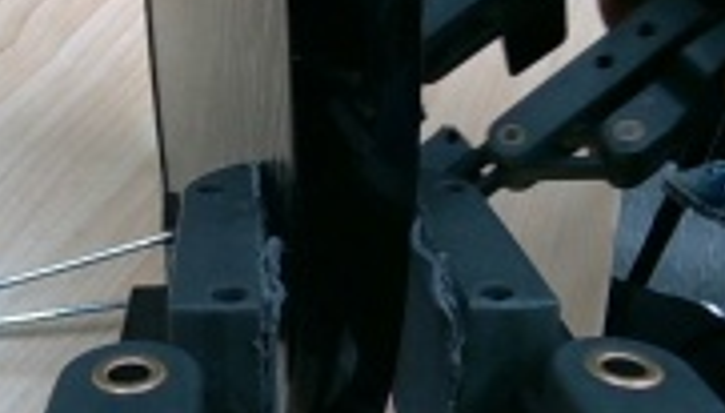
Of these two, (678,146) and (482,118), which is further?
(482,118)

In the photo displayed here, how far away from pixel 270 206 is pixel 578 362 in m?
0.04

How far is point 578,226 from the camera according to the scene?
1.060 ft

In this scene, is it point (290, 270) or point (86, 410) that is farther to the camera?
point (290, 270)

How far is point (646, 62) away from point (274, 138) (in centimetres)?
10.6

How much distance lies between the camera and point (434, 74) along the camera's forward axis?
211 millimetres

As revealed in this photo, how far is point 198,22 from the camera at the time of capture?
158 mm

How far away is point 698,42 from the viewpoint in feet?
0.56

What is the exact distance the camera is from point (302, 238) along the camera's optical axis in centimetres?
9.1

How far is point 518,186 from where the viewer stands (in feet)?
0.62

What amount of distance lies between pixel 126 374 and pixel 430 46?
139 mm

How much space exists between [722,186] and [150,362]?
10.46 inches

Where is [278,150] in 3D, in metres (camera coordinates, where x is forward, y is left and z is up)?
(0.096, 0.010, 0.006)

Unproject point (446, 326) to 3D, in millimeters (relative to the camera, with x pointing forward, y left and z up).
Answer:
(85, -8, -12)

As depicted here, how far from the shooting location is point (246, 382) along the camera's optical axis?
0.08m

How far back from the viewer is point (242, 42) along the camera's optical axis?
4.27 inches

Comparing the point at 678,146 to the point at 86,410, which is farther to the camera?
the point at 678,146

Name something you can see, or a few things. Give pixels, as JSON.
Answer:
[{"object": "thin bent wire", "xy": [18, 298]}]
